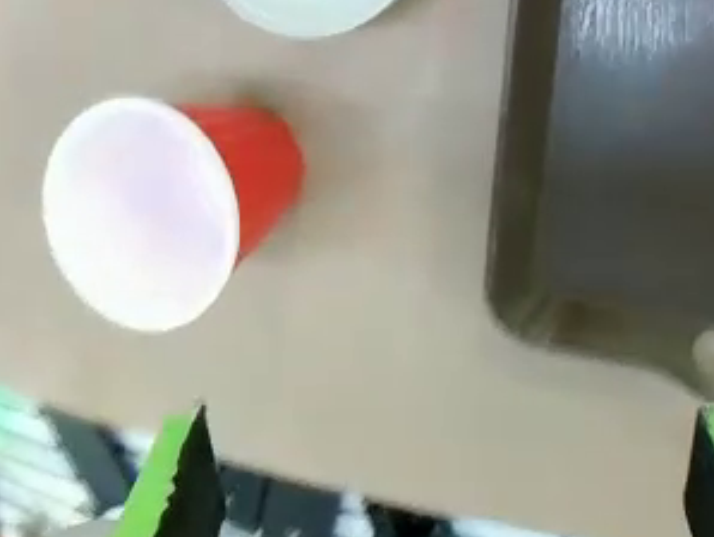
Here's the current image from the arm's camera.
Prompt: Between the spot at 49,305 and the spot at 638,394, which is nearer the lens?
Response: The spot at 638,394.

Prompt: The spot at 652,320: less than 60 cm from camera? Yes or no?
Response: Yes.

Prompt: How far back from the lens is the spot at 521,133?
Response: 38.2 cm.

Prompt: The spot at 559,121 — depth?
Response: 38.8 cm.

